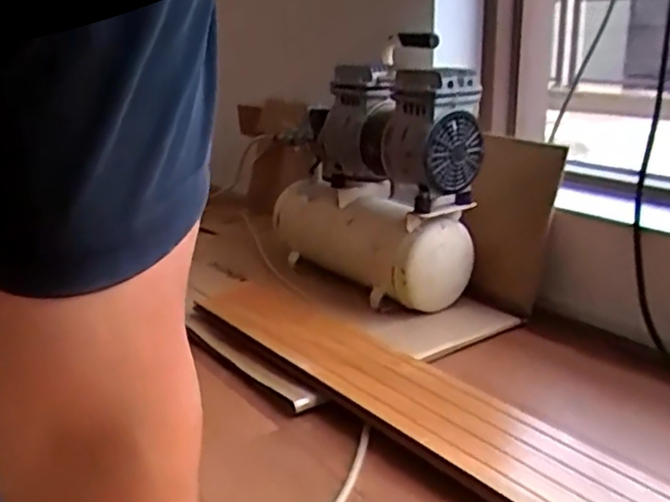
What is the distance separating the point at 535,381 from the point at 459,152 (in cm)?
37.9

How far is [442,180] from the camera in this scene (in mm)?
1051

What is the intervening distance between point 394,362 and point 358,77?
0.505 m

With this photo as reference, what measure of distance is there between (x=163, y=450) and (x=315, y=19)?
1172 mm

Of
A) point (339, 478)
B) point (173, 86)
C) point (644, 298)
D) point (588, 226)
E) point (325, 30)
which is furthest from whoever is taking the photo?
point (325, 30)

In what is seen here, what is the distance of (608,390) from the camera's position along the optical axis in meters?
0.973

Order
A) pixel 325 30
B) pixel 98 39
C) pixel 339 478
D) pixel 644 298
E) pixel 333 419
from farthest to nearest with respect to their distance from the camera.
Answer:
pixel 325 30, pixel 644 298, pixel 333 419, pixel 339 478, pixel 98 39

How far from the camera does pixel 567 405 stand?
1.026 meters

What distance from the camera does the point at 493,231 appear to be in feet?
3.979

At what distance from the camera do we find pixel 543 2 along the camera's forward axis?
1412mm

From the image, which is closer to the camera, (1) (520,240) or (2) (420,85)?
(2) (420,85)

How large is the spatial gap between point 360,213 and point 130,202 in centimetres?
94.0

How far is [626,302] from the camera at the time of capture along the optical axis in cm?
100.7

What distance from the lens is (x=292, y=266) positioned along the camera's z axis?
134.7 cm

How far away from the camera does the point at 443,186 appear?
1.065 m

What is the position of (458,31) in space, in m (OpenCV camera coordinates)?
(0.236, -0.419, 1.302)

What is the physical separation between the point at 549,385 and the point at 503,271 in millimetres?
214

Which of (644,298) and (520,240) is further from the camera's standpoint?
(520,240)

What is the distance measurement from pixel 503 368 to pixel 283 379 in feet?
1.353

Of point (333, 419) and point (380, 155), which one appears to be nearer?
point (333, 419)

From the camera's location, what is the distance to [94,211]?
0.249 meters

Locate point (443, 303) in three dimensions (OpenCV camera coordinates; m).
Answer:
(0.180, 0.088, 1.131)

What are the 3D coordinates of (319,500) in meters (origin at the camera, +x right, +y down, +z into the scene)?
(-0.017, 0.264, 0.722)
